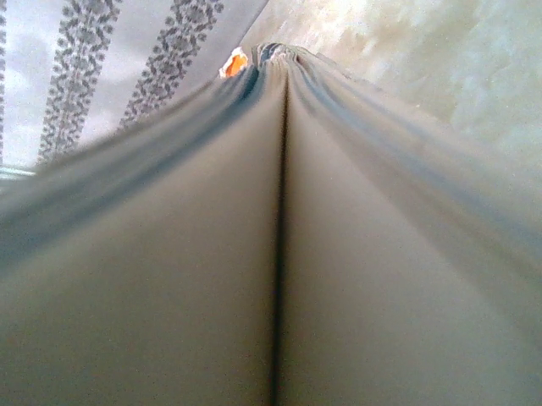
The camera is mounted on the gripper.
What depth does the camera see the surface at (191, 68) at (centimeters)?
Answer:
Maybe 60.9 centimeters.
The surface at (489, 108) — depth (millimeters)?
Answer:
Depth: 218 millimeters.
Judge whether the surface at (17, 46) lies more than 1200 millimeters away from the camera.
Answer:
No
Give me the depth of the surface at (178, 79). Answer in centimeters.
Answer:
62.9 centimeters or so.
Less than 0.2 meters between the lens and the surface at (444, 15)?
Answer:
No
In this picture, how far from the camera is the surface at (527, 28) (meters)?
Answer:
Around 0.208 meters.
